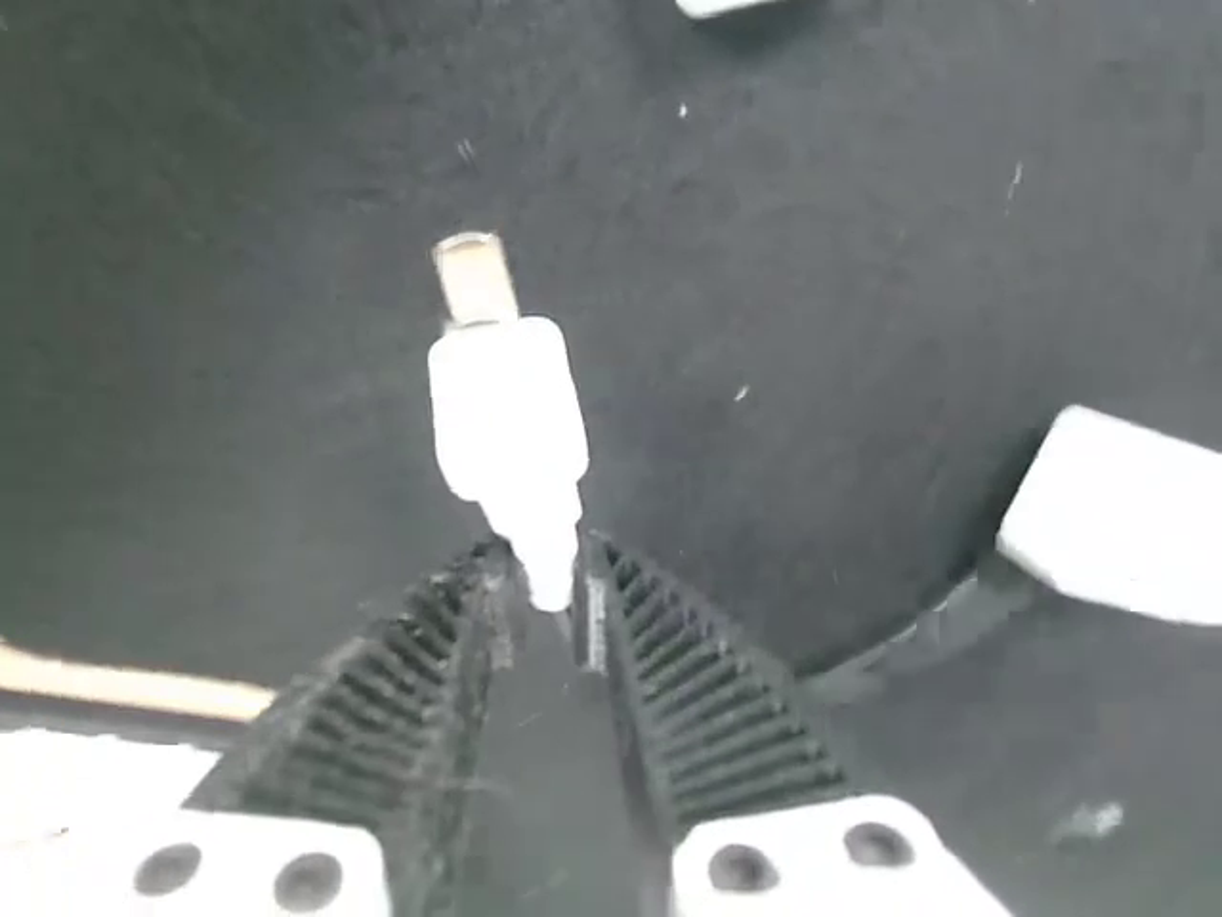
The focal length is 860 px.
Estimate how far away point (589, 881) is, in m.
0.20
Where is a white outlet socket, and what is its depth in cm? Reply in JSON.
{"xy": [1129, 518], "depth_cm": 16.6}
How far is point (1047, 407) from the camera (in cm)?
17.3
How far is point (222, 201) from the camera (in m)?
0.15
